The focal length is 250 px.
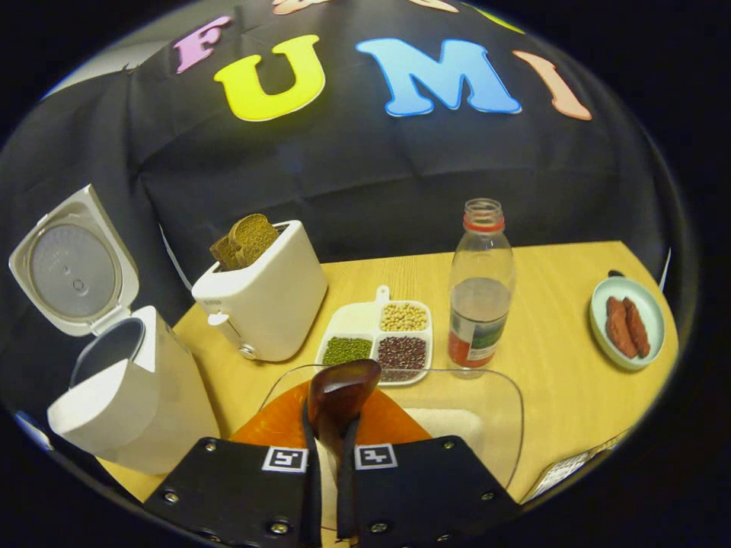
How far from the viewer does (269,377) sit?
1.066 feet

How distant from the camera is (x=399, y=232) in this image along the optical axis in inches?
23.99

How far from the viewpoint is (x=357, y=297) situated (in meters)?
0.458

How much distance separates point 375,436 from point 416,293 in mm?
364

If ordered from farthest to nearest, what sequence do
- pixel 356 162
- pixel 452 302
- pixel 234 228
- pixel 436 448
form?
1. pixel 356 162
2. pixel 234 228
3. pixel 452 302
4. pixel 436 448

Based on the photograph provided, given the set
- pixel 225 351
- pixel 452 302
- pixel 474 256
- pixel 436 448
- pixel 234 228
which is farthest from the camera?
pixel 225 351

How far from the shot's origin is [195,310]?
549mm

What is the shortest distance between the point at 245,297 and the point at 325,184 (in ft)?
1.347

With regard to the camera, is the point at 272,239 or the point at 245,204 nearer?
the point at 272,239

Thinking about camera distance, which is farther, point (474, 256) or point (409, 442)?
point (474, 256)

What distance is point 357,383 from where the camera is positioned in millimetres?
85

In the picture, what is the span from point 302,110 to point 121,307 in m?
0.624

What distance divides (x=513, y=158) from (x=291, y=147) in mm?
544

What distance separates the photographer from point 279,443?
0.068 meters

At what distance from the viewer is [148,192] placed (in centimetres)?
53.9

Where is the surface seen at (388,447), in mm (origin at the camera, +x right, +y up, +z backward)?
(11, -69, -66)

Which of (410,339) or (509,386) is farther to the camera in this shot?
(410,339)

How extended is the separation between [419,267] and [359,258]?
0.729 ft

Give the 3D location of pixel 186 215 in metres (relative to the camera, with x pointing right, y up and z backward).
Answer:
(-0.576, 0.228, -0.620)

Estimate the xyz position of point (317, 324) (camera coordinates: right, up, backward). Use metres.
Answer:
(-0.082, -0.101, -0.415)

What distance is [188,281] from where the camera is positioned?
0.761m

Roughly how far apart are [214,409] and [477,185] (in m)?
0.723

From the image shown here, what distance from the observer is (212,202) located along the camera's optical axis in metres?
0.613
